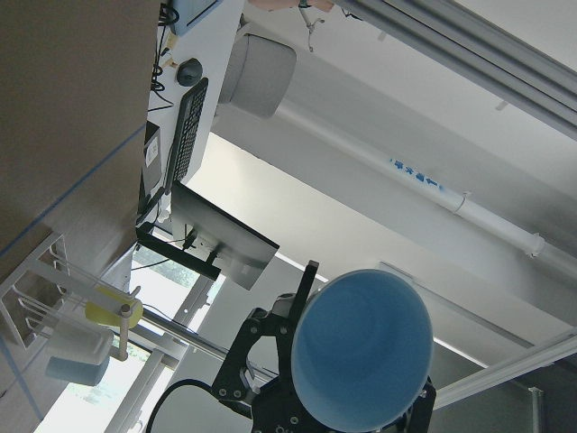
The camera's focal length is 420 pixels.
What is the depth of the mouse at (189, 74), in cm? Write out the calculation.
Real size ~ 6.2 cm
Opposite edges: (184, 62), (194, 84)
Size in pixels = sqrt((194 - 184)**2 + (84 - 62)**2) = 24 px
Depth = focal length * real size / size in pixels = 420 * 6.2 / 24 = 108.5 cm
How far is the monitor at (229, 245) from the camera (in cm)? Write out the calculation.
Real size ~ 31.2 cm
Opposite edges: (171, 209), (264, 268)
Size in pixels = sqrt((264 - 171)**2 + (268 - 209)**2) = 110 px
Depth = focal length * real size / size in pixels = 420 * 31.2 / 110 = 119.1 cm
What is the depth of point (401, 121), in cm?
273.3
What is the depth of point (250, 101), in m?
2.234
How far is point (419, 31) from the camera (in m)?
0.497
